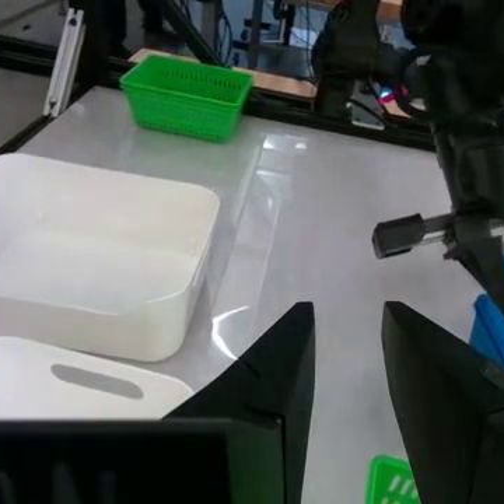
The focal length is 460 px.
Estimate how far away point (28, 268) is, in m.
0.399
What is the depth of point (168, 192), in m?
0.399
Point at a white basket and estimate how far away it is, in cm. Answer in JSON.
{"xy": [18, 378], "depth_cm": 26.0}
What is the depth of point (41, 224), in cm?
42.2
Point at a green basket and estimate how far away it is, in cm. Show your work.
Position in the image: (177, 102)
Endpoints: (121, 85), (241, 108)
Apparent span = sqrt((241 - 121)**2 + (108 - 85)**2) = 122 px
Physical span ~ 15.5 cm
Depth = focal length * physical span / apparent span = 460 * 15.5 / 122 = 58.4 cm
